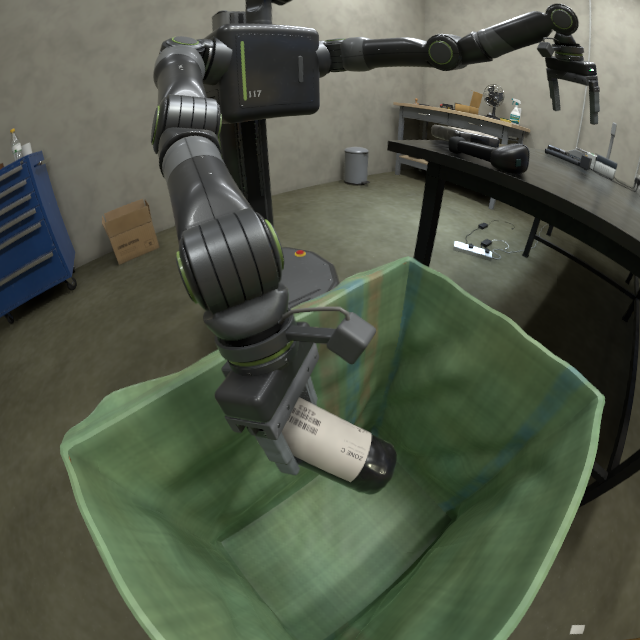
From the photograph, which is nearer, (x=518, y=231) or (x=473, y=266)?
(x=473, y=266)

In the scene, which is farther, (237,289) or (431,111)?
(431,111)

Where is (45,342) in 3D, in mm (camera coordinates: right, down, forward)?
(-1550, 127, 1215)

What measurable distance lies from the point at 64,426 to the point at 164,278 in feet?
3.359

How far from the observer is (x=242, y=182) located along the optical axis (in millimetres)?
898

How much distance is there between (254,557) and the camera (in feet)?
2.020

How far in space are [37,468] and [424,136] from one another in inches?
177.53

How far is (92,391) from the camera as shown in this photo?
1.007 m

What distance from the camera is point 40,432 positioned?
821 mm

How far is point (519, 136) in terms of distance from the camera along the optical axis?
2.199m

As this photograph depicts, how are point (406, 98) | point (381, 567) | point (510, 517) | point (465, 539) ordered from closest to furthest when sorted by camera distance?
1. point (510, 517)
2. point (465, 539)
3. point (381, 567)
4. point (406, 98)

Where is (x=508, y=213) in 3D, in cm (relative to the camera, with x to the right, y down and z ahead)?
(188.9, -106.7, 250.6)

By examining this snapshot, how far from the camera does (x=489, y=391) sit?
0.470 metres

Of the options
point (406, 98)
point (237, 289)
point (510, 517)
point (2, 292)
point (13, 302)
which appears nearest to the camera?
point (237, 289)

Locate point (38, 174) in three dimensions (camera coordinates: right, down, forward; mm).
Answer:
(-1688, -873, 1105)

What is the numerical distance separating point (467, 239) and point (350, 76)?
2019 millimetres

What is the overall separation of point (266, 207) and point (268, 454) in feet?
3.005

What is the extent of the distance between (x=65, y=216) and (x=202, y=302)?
237.1 centimetres

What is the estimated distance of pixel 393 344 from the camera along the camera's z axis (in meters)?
0.637

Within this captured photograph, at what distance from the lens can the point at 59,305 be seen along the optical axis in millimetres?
1468

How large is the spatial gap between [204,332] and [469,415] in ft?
3.648

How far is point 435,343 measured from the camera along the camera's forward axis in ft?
1.824

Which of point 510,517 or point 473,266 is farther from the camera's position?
point 473,266
